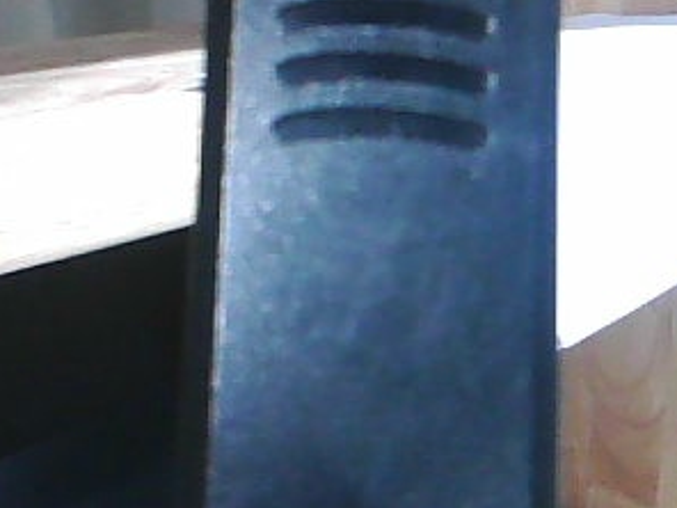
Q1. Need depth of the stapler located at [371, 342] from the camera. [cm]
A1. 9.0cm

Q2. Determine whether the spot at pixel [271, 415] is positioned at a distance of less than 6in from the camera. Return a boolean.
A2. True

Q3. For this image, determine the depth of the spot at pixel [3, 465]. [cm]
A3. 58.7cm

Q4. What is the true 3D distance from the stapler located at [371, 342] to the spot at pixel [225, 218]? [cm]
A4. 1.5cm

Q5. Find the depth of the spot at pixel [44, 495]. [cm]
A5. 59.9cm

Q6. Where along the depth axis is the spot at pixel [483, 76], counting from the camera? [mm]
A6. 93mm

